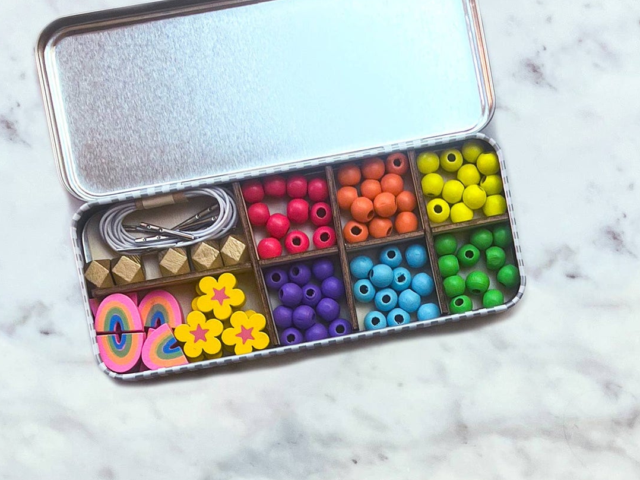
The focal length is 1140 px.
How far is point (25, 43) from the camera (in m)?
0.468
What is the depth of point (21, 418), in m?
0.464
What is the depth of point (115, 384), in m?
0.465
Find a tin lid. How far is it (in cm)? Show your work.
Position in the image: (265, 75)
Edges: (50, 113), (483, 37)
Apparent size = √((483 − 50)² + (113 − 37)²) = 440 px
True size ≈ 18.0 cm
Distance from the camera = focal length × true size ÷ apparent size = 1140 × 18.0 ÷ 440 = 46.6 cm
